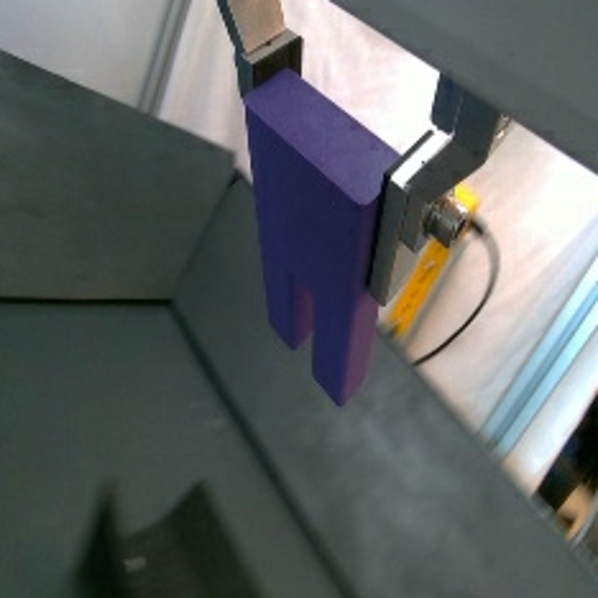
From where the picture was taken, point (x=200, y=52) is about 0.904 meters away.
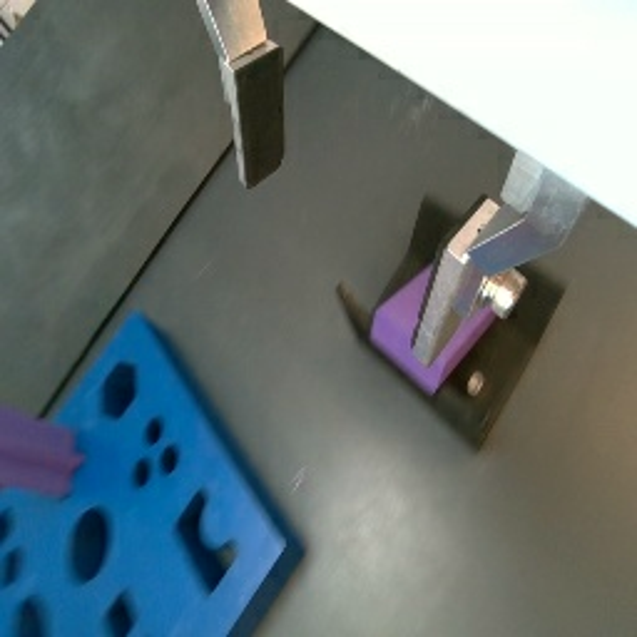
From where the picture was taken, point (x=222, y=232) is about 0.441 meters away.
